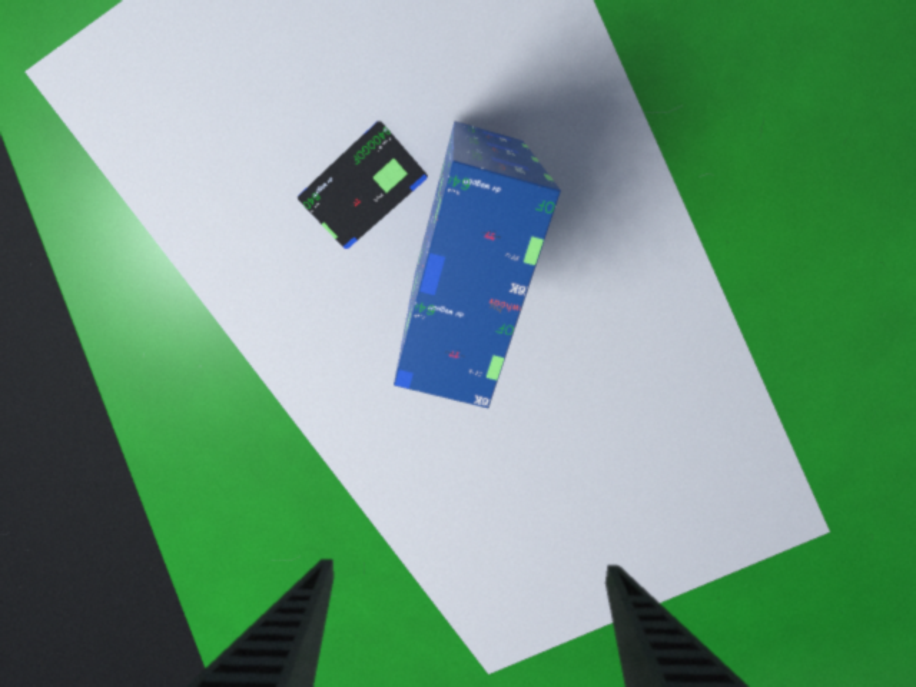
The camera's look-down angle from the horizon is 67 deg.
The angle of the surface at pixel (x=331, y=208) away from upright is 90 deg.
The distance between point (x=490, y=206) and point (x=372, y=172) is 8 inches.
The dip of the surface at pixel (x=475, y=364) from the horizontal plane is 0 deg.
